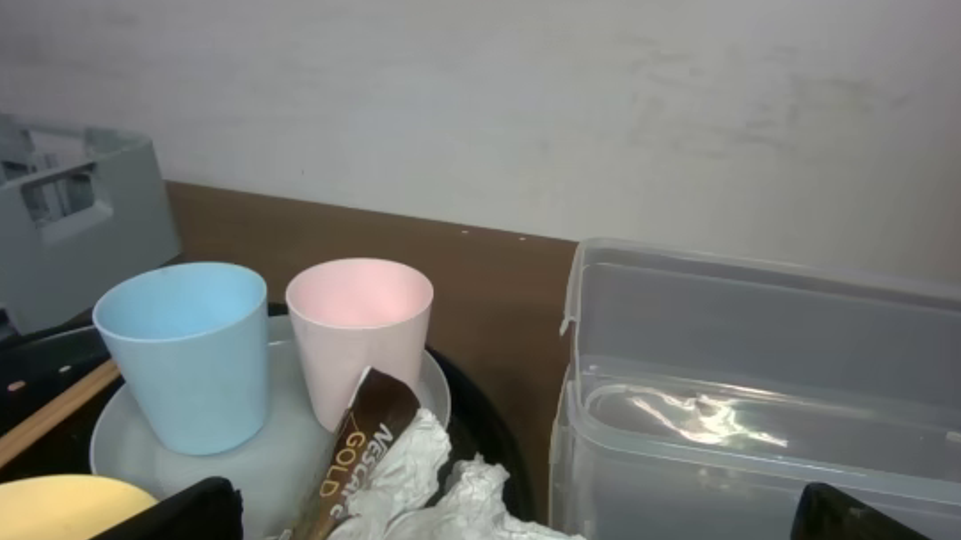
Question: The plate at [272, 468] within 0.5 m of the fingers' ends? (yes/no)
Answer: Yes

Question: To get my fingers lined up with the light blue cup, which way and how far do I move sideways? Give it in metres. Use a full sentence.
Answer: The off-center distance of the light blue cup from the gripper centerline is 0.182 m to the left.

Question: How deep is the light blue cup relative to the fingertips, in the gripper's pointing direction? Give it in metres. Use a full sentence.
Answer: The axial distance from the jaws to the light blue cup is 0.207 m.

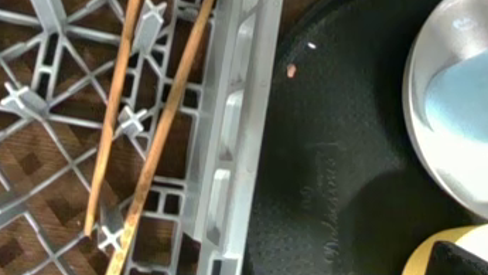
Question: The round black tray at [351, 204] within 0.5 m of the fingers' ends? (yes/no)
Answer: Yes

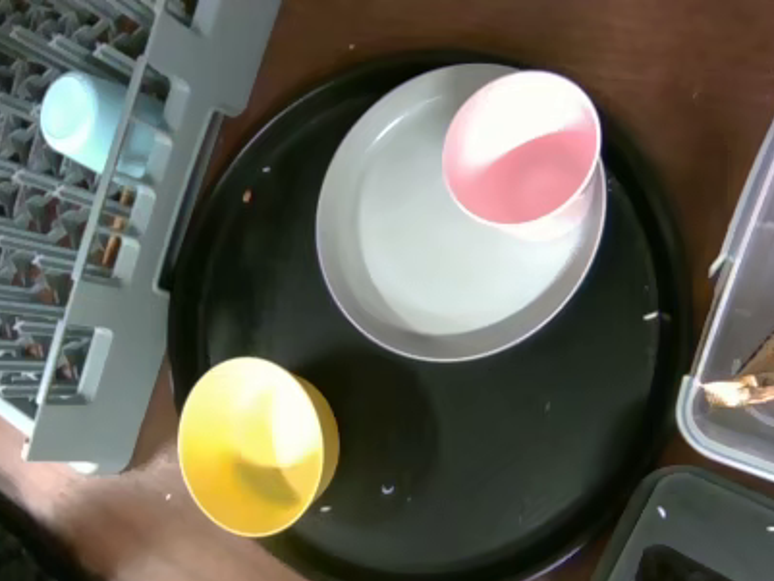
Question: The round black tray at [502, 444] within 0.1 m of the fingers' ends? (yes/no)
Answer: No

